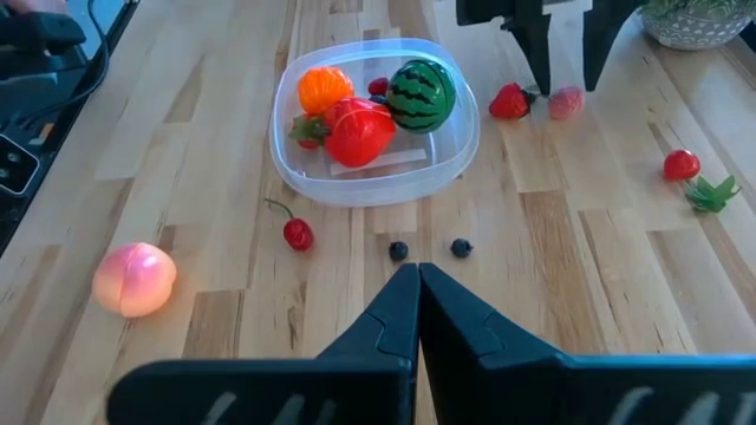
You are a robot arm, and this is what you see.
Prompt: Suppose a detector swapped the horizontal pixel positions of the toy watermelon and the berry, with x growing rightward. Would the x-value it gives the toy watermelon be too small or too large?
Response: too large

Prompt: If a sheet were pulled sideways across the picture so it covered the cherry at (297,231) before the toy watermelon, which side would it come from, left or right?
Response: left

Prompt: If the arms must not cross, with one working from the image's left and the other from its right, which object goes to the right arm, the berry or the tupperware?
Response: the berry

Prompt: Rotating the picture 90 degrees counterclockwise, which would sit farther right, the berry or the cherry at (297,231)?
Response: the cherry

